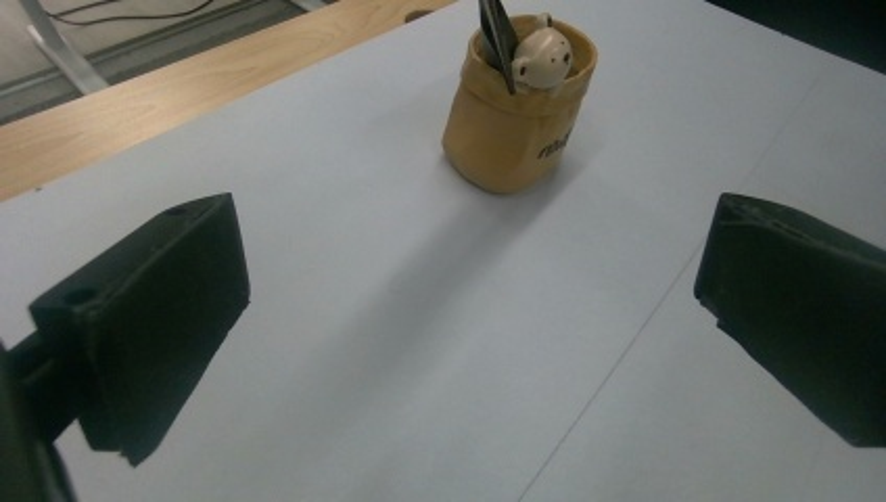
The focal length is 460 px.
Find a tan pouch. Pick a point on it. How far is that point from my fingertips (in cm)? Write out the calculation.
Where the fingertips would meet: at (463, 231), depth ≈ 10.8 cm
Tan pouch: at (515, 116), depth ≈ 24.3 cm
Ahead = object depth − fingertip depth = 24.3 − 10.8 = 13.5 cm
Right of the fingertips ≈ 3.4 cm
Down from the fingertips ≈ -6.8 cm
Distance = √(ahead² + right² + down²) = √(13.5² + 3.4² + (-6.8)²) = 15.5 cm
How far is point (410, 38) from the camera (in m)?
0.387
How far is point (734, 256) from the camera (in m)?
0.074
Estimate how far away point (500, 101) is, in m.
0.240
